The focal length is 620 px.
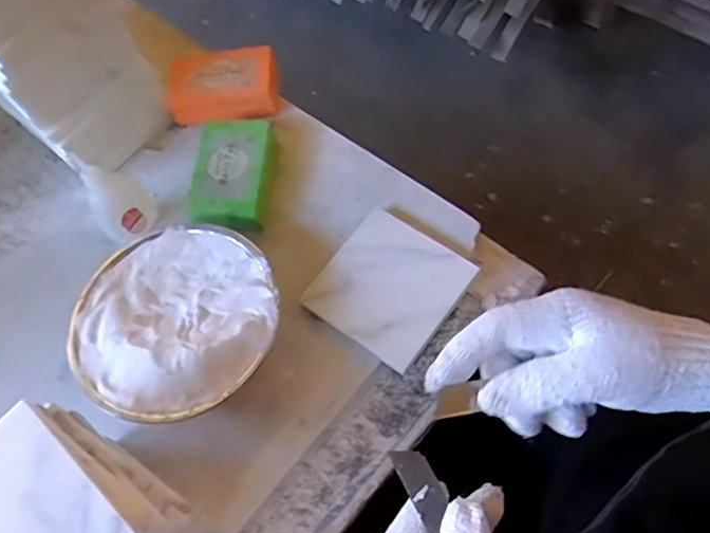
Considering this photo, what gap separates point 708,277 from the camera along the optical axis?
4.515 feet

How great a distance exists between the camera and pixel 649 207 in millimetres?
1378

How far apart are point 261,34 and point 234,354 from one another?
1.585 metres

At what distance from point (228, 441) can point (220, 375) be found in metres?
0.060

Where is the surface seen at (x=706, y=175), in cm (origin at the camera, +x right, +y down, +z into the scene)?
(86.2, -22.4, 146.4)

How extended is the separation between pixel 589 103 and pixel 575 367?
147.5 cm

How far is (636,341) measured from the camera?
1.029ft

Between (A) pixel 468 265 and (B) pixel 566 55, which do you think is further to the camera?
(B) pixel 566 55

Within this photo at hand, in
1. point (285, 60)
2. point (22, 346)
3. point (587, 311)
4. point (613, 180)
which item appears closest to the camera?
point (587, 311)

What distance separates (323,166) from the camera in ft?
1.772

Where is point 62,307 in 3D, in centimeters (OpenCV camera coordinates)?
(-24.1, 3.4, 52.5)

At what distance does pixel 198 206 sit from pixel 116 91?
11.7cm

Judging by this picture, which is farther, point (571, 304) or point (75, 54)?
point (75, 54)

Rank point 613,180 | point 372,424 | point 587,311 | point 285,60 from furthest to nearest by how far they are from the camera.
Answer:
point 285,60
point 613,180
point 372,424
point 587,311

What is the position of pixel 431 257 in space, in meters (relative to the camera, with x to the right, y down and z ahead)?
(0.060, -0.007, 0.476)

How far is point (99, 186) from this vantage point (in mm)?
479

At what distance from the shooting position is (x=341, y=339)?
0.466 m

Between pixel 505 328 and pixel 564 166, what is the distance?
4.337ft

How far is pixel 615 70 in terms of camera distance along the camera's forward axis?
1652 millimetres

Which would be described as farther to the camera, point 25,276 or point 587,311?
point 25,276

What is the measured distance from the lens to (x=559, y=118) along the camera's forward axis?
1.580 m

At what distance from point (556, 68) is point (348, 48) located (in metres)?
0.573

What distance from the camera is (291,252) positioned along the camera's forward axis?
0.503 metres
